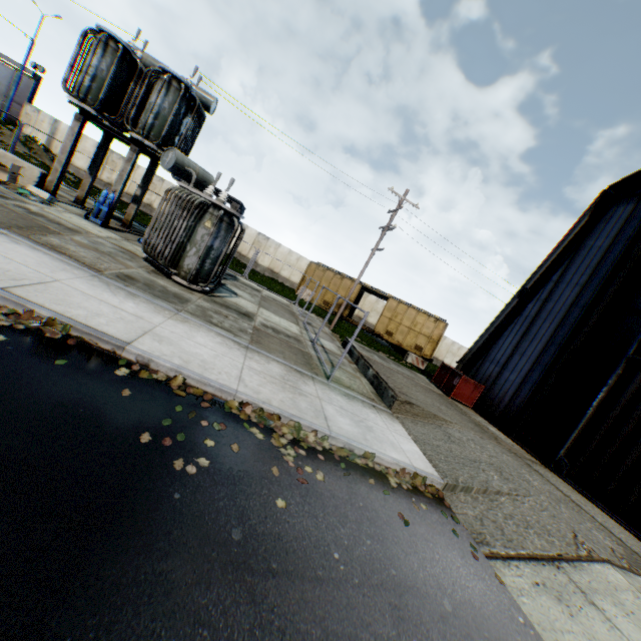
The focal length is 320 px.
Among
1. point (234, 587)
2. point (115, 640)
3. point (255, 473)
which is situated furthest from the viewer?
point (255, 473)

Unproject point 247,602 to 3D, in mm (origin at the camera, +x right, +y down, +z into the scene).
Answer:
(-585, 2271, 2582)

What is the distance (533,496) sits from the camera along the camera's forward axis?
6836 mm

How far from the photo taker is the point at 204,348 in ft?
21.5

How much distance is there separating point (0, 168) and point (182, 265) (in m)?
7.28

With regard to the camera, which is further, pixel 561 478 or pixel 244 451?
pixel 561 478

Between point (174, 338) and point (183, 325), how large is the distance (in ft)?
3.25

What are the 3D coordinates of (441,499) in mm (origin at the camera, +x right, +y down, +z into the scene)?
(2298, 3404, 6102)

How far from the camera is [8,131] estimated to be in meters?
22.1

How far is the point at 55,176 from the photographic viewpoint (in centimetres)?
1270

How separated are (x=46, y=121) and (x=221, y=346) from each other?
35271 mm

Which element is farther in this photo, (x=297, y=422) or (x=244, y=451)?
(x=297, y=422)

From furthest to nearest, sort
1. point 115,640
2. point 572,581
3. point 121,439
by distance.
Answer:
point 572,581
point 121,439
point 115,640

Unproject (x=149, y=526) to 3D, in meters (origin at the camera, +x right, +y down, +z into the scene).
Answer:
(-1.47, 1.77, 2.75)

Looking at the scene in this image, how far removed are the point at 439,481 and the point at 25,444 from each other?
645cm

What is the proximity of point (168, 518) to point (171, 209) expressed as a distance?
31.4 feet

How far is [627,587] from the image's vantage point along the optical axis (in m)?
4.96

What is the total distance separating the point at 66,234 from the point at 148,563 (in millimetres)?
9911

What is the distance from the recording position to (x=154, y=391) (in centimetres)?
462

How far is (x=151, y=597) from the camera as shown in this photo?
2281 mm

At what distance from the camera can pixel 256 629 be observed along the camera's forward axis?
7.98ft

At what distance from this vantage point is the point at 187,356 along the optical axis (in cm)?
578
